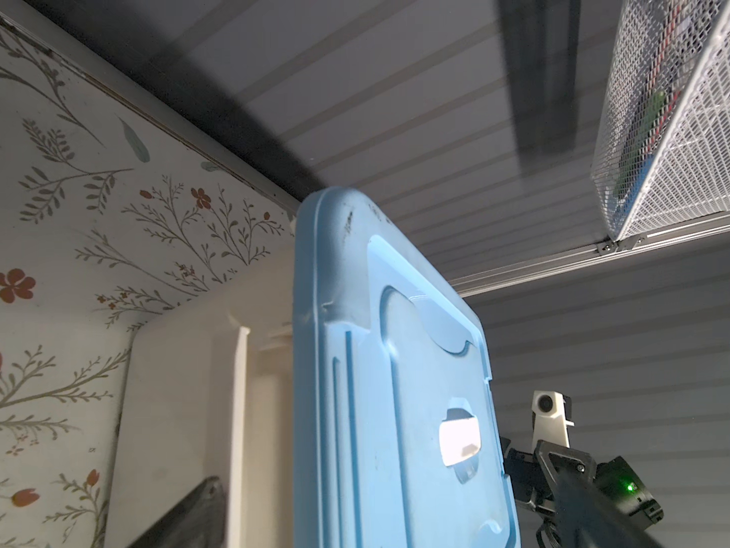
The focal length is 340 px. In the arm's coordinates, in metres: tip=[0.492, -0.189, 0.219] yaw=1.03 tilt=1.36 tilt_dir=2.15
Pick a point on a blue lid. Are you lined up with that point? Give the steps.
Blue lid: pixel (406, 526)
Spot straight below the gripper: (25, 527)
Gap right in the image ≈ 0.070 m
Gap up in the image ≈ -0.002 m
Image right, in the arm's axes = (cos(yaw), sin(yaw)) = (cos(1.03), sin(1.03)) = (0.515, 0.857)
Image up, in the arm's axes = (-sin(yaw), cos(yaw)) = (-0.857, 0.515)
Move = gap right × image right + gap up × image up = 0.070 × (0.515, 0.857) + (-0.002) × (-0.857, 0.515) = (0.038, 0.059) m
Goal = tip + move = (0.492, -0.189) + (0.038, 0.059) = (0.530, -0.130) m
Length of the move = √(0.038² + 0.059²) = 0.070 m
Lined up (within 0.02 m)? 0.070 ≥ 0.02, so no
